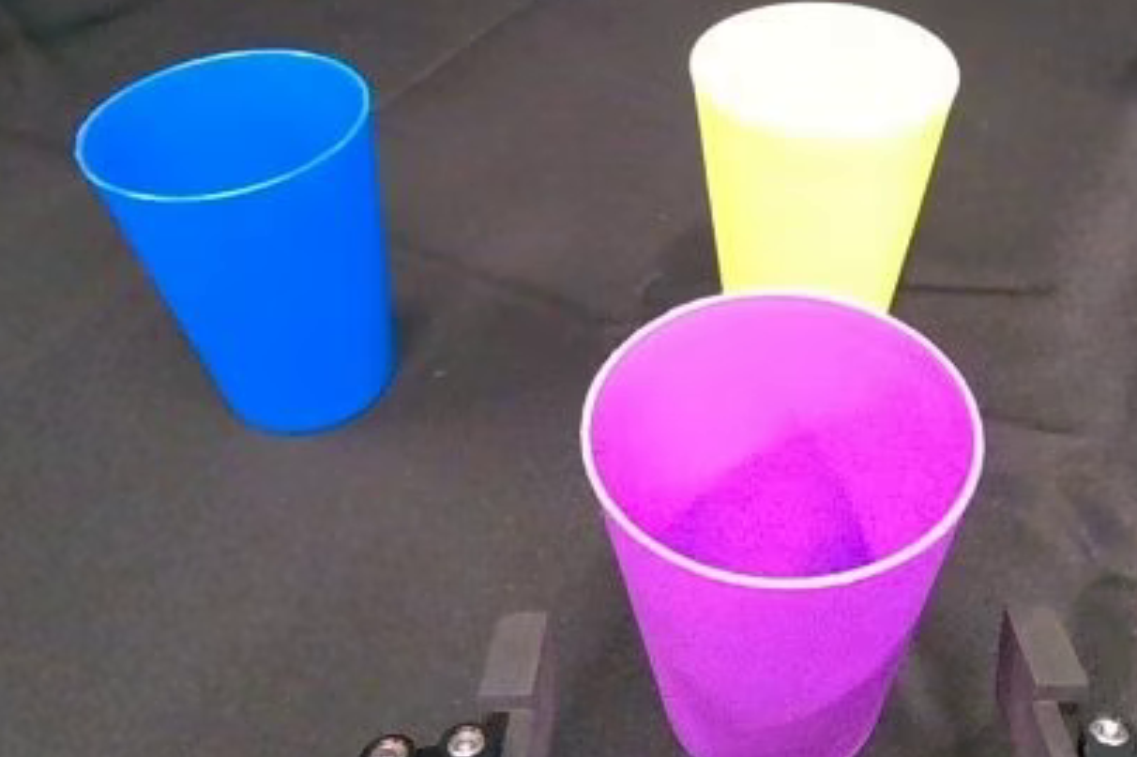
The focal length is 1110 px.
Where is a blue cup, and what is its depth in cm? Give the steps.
Location: (229, 161)
Edges: (216, 56), (254, 423)
Size in the image = sqrt((254 - 216)^2 + (423 - 56)^2) = 369 px
True size: about 9.2 cm
Depth = focal length * true size / size in the image = 1110 * 9.2 / 369 = 27.7 cm
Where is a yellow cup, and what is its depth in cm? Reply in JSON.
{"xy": [823, 102], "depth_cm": 29.8}
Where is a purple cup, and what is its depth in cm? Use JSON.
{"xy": [780, 440], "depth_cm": 22.0}
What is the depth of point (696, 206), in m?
0.362
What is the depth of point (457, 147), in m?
0.390
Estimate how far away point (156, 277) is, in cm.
24.9
